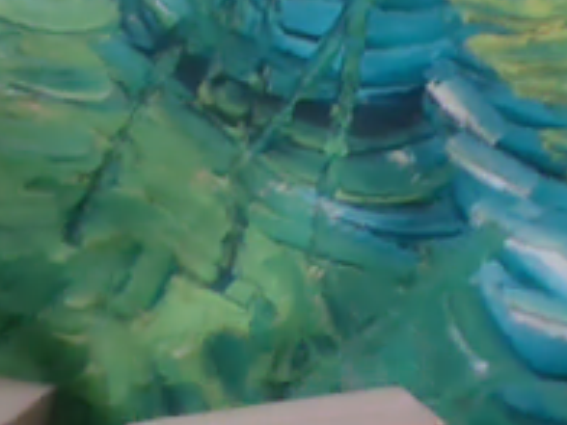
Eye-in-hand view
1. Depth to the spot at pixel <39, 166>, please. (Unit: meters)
0.327 meters
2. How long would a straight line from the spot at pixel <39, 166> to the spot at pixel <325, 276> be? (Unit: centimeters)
7.6 centimeters
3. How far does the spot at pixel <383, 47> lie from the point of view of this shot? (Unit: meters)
0.320 meters
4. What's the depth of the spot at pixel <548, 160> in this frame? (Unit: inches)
12.7 inches
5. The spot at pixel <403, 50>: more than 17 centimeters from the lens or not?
yes
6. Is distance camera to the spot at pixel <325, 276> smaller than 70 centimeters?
yes
